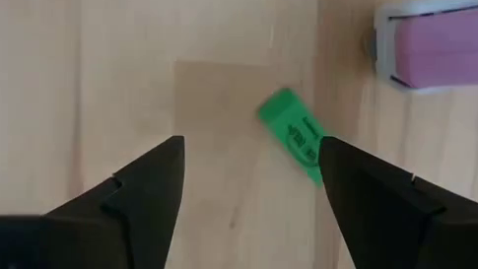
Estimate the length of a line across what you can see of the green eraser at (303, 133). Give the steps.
True span: about 2.1 cm
Opposite edges: (285, 149), (318, 122)
Span in the image = sqrt((318 - 285)^2 + (149 - 122)^2) = 43 px
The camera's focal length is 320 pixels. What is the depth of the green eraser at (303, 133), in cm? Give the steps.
Depth = focal length * true span / span in the image = 320 * 2.1 / 43 = 15.6 cm
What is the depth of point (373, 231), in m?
0.076
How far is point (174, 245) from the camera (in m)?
0.167
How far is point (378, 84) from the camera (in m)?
0.156
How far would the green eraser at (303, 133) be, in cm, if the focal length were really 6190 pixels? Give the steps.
Depth = focal length * true span / span in the image = 6190 * 2.1 / 43 = 302.3 cm
